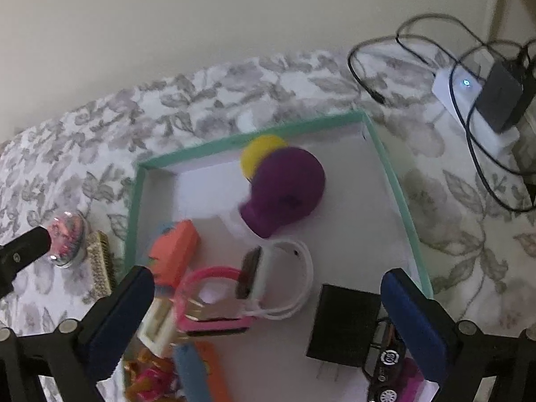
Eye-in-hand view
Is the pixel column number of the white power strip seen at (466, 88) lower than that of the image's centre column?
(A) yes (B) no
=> B
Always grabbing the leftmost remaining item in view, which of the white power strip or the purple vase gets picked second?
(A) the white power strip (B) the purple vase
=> A
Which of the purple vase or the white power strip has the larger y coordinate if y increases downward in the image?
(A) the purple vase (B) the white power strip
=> A
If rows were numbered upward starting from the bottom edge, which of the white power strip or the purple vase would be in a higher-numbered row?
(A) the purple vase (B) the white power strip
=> B
